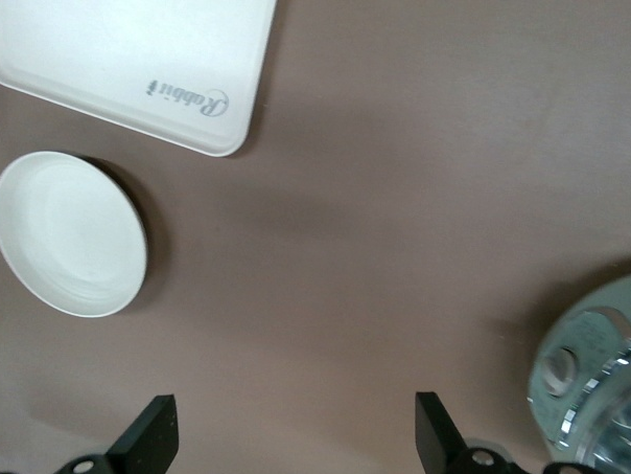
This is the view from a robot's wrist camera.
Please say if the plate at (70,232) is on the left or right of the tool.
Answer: Left
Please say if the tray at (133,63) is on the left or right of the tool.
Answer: Left
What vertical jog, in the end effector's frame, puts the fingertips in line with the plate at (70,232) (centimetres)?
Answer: Up by 4.6cm
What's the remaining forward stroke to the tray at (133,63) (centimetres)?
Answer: 27.0cm
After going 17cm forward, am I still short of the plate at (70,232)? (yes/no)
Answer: Yes
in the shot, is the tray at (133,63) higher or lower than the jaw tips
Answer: Higher
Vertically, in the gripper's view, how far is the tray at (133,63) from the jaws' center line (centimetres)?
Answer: Up by 22.1cm
